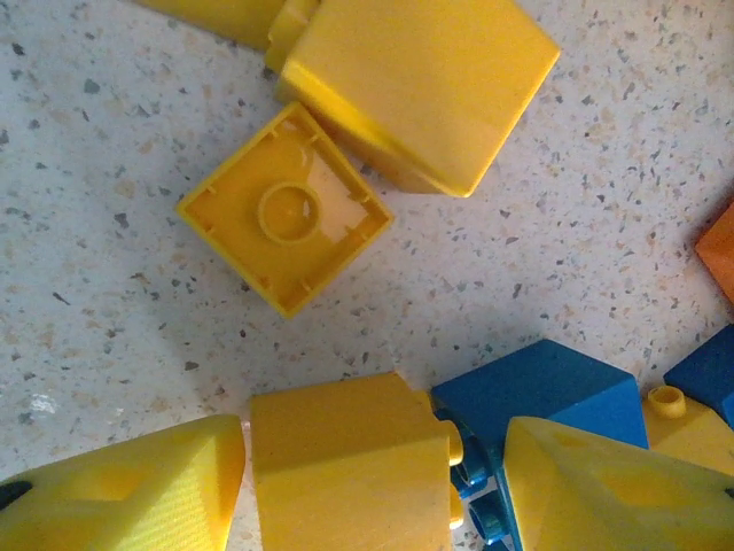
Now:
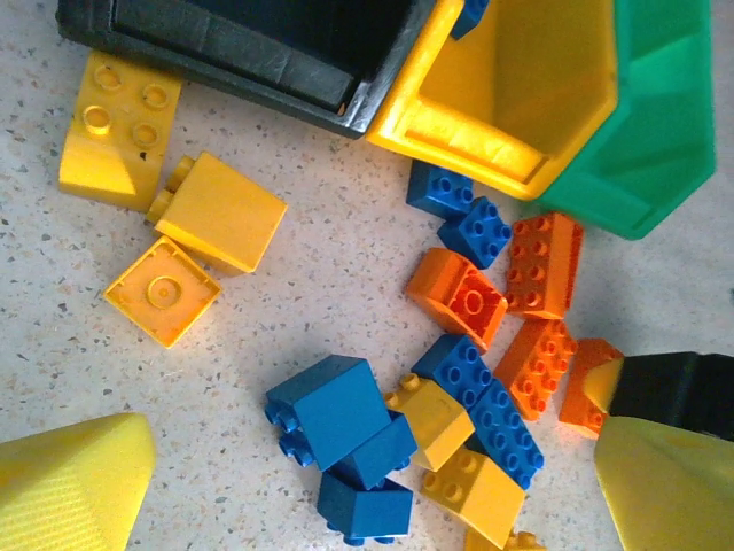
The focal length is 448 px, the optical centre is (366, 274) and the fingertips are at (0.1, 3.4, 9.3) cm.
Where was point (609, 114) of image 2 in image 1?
out of view
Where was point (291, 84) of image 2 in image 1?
out of view
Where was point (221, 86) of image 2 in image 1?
out of view
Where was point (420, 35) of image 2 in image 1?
out of view
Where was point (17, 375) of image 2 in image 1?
[54, 327]
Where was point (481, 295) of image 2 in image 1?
out of view
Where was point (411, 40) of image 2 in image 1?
out of view
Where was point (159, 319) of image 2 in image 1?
[277, 261]
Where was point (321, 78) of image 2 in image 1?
out of view
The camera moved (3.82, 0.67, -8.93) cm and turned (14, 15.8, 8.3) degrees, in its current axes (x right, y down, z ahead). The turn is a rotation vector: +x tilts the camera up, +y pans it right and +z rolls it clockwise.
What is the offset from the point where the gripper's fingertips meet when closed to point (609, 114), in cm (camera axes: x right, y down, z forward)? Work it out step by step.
Match in image 1: out of view, so can't triangulate
Depth ~ 23.5 cm
Right of the camera ~ 12.9 cm
Down from the camera ~ -8.5 cm
Offset = (right, down, depth) - fingertips = (12.9, -8.5, 23.5) - (0.1, 3.4, 9.3) = (12.8, -11.9, 14.2) cm
Between the fingers? no
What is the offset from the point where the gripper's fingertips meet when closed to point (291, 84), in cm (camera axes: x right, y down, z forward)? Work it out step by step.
Match in image 1: out of view, so can't triangulate
Depth ~ 18.4 cm
Right of the camera = (x - centre x) * depth / focal length = (291 - 366) * 18.4 / 448 = -3.1 cm
Down from the camera = (y - centre y) * depth / focal length = (84 - 274) * 18.4 / 448 = -7.8 cm
Offset = (right, down, depth) - fingertips = (-3.1, -7.8, 18.4) - (0.1, 3.4, 9.3) = (-3.2, -11.2, 9.1) cm
Between the fingers? no
